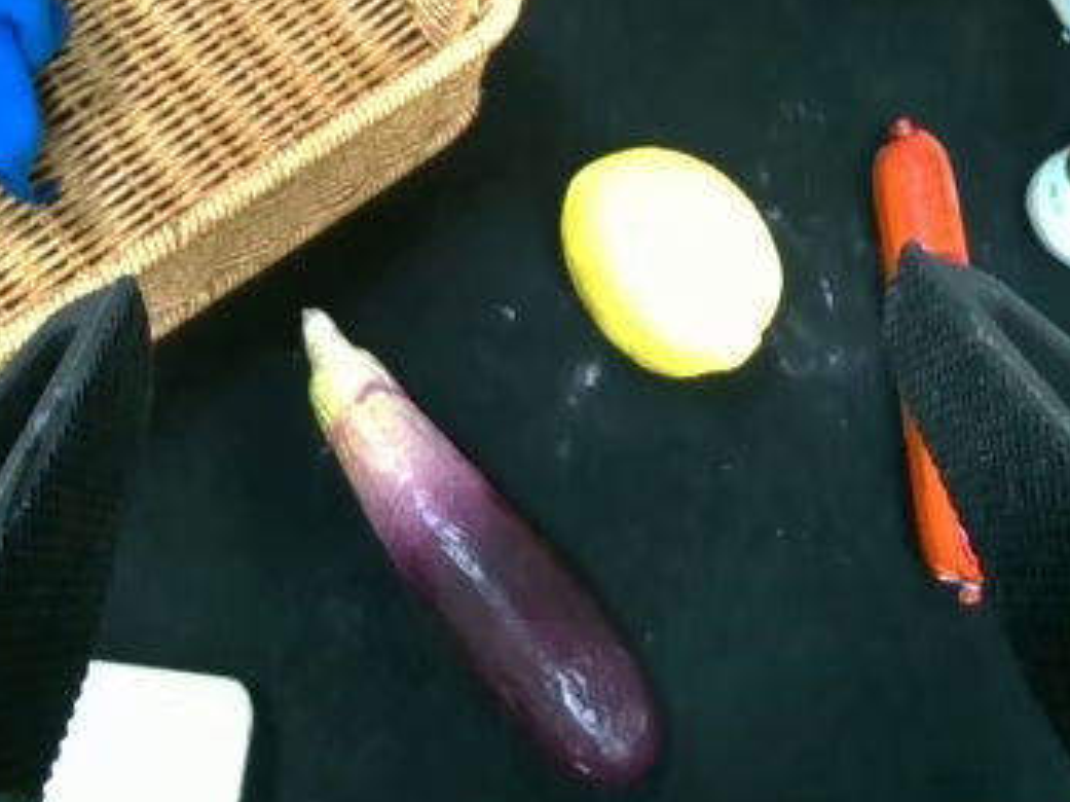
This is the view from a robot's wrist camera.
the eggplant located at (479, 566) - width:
3.9 cm.
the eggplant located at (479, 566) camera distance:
29.2 cm.
